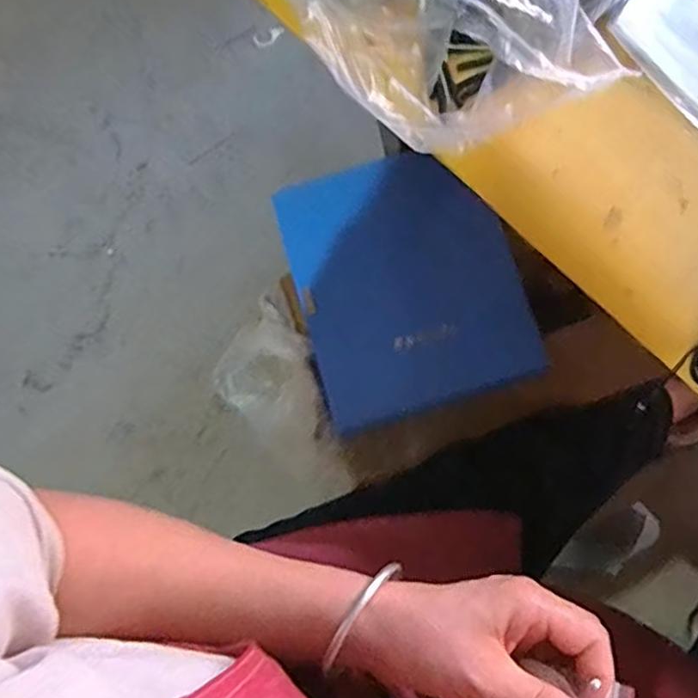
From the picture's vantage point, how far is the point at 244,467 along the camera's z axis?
117.0 centimetres

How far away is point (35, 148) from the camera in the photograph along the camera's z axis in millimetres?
1495

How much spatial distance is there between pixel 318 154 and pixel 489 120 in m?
0.883

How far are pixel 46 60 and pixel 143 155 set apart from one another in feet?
1.259

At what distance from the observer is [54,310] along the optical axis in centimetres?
134.2

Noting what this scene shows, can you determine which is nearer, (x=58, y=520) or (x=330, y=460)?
(x=58, y=520)

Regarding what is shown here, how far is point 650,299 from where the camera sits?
41.5 cm

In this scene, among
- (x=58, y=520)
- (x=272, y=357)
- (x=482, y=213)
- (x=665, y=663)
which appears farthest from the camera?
(x=272, y=357)

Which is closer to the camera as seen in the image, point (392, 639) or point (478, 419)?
point (392, 639)

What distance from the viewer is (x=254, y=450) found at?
1.176 meters

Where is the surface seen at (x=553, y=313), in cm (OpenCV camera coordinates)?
(25.7, -4.4, 81.8)

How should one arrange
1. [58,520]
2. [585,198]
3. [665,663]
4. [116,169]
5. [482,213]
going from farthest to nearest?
[116,169]
[482,213]
[665,663]
[585,198]
[58,520]

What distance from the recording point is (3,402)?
1290 millimetres

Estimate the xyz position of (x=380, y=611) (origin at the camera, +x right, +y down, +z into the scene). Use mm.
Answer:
(19, 140, 365)

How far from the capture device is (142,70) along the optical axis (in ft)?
5.028

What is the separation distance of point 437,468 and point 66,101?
4.131ft

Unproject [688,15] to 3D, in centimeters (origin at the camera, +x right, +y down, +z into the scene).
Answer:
(25.6, -25.1, 47.9)

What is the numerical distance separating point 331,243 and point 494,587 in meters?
0.553

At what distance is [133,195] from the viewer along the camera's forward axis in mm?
1412

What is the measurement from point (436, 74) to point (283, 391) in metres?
0.474

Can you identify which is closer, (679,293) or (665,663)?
(679,293)

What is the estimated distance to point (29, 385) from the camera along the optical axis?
1.298 m

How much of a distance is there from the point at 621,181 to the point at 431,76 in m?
0.153
